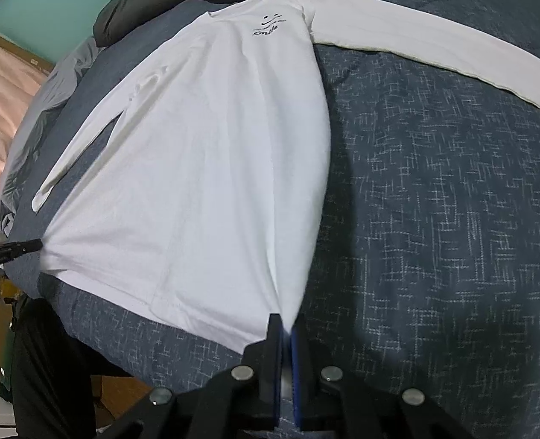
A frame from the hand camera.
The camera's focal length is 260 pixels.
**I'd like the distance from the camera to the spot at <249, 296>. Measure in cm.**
18.0 cm

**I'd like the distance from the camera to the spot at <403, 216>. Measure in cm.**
16.1 cm

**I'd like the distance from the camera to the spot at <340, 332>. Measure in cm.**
14.8 cm

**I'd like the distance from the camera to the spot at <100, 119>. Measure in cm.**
49.7 cm

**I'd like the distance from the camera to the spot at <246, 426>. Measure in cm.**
6.4 cm

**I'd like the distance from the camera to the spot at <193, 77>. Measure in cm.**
35.9 cm

